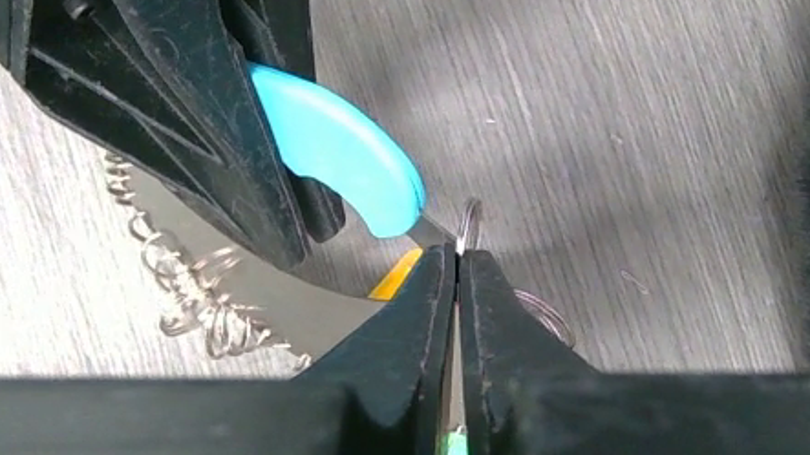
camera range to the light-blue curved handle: 15.3 cm
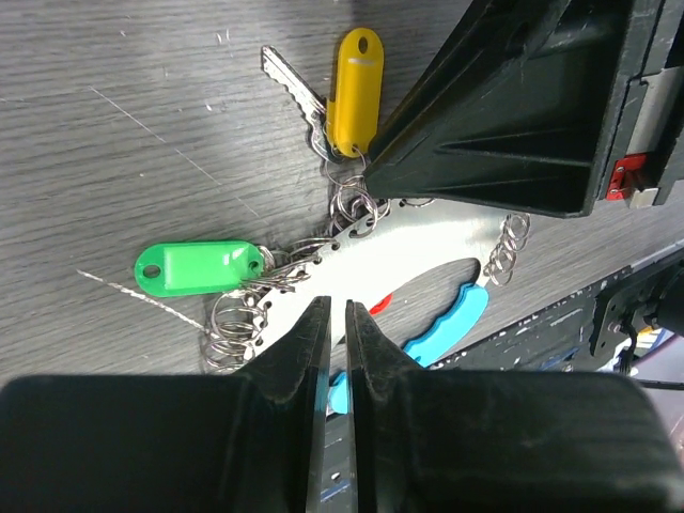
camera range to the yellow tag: 16.3 cm
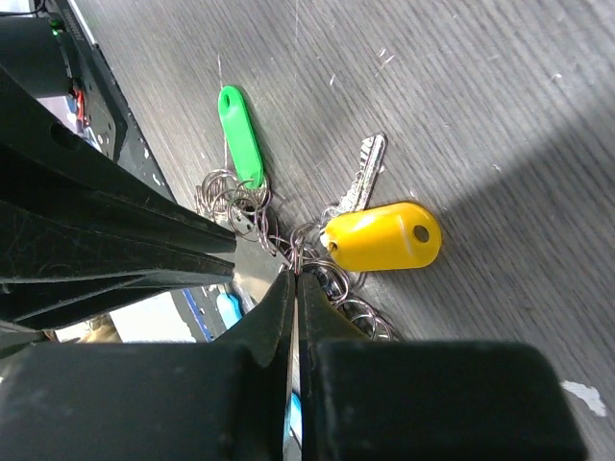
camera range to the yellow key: 11.8 cm
